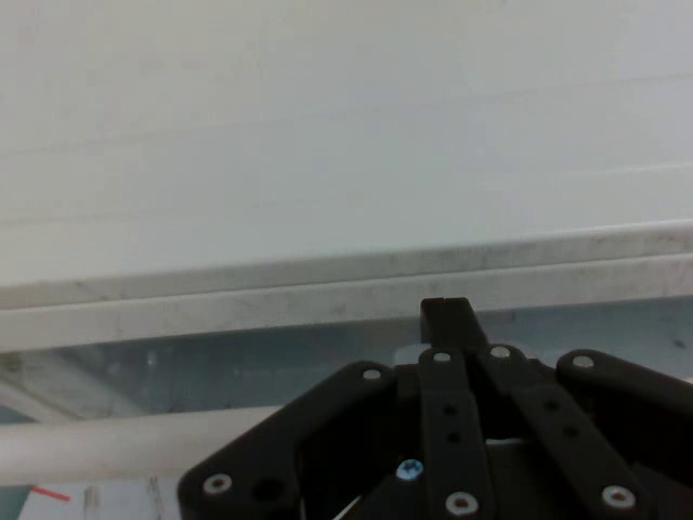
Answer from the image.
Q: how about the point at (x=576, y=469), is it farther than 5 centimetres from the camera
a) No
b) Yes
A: b)
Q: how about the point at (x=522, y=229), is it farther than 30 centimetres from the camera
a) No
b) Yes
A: a)
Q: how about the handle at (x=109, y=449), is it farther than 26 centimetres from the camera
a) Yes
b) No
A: b)
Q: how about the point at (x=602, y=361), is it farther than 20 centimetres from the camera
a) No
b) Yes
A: a)
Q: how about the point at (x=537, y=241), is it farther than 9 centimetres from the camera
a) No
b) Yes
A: b)
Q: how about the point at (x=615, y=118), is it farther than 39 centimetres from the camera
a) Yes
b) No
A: b)
